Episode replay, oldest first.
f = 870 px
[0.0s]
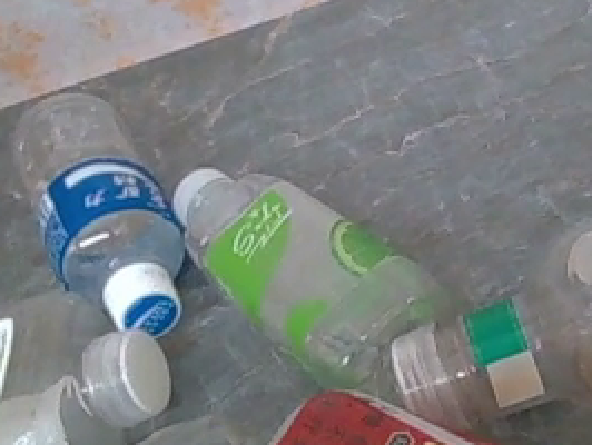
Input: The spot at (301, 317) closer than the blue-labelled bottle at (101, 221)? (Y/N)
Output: Y
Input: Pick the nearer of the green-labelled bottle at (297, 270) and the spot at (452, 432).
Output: spot at (452, 432)
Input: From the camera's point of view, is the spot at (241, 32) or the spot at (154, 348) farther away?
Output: spot at (241, 32)
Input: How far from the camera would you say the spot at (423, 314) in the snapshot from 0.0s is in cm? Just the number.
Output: 31.4
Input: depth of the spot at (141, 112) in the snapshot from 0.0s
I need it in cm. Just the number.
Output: 57.3
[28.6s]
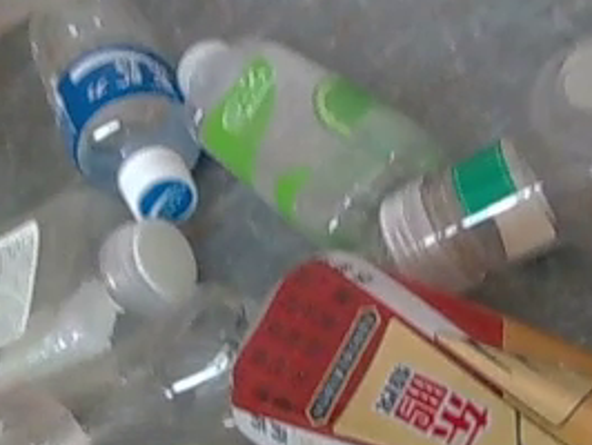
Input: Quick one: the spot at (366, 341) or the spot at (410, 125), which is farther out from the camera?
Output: spot at (410, 125)
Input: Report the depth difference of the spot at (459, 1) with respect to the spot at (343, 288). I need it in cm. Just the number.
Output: 12.5
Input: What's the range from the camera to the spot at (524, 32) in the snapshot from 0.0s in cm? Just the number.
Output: 46.9
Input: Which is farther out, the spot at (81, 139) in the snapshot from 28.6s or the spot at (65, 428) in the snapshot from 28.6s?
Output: spot at (81, 139) in the snapshot from 28.6s
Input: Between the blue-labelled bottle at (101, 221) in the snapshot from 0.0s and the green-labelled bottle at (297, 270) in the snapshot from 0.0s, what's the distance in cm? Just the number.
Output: 11.6
